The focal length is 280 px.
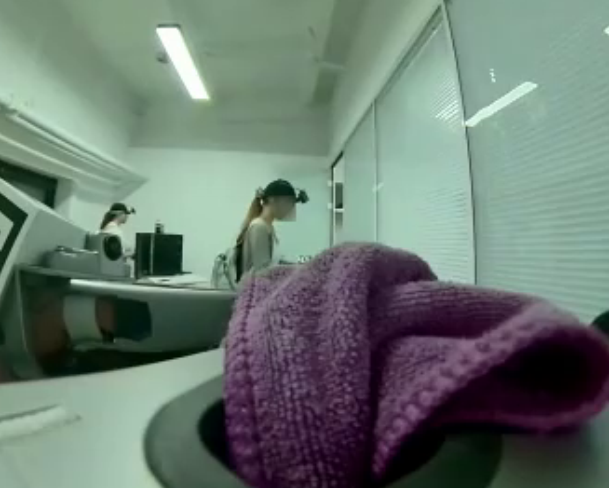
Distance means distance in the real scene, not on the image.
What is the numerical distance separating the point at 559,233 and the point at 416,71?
4.002ft

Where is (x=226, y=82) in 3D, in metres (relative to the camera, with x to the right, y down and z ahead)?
(-1.169, -2.250, 3.576)

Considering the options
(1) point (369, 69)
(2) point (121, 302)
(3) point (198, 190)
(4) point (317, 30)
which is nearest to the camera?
(2) point (121, 302)

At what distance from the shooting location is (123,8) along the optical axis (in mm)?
2000

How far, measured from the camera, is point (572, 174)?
1.716 ft

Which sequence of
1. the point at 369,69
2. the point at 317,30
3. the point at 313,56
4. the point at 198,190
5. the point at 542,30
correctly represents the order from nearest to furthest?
the point at 542,30
the point at 369,69
the point at 317,30
the point at 313,56
the point at 198,190

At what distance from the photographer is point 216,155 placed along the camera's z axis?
4096 mm

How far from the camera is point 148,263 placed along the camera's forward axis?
9.877 feet

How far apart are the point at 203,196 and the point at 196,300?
13.974ft

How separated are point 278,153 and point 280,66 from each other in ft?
4.323

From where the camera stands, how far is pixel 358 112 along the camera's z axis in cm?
248.8

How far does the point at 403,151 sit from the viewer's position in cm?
158.9

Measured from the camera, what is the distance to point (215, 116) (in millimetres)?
4075

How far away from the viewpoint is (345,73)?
2.992m

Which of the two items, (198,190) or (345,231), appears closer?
(345,231)

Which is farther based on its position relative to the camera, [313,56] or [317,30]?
[313,56]

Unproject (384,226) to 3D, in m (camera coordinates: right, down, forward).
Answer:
(0.561, -0.117, 1.931)

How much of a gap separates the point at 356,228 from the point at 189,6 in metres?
2.787

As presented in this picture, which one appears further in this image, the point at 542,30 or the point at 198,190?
the point at 198,190

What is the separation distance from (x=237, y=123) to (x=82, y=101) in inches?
85.82

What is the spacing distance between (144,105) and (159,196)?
1576 mm

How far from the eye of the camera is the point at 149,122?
4.032 meters

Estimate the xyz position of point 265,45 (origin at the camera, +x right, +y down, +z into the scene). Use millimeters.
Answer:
(-503, -2247, 2752)
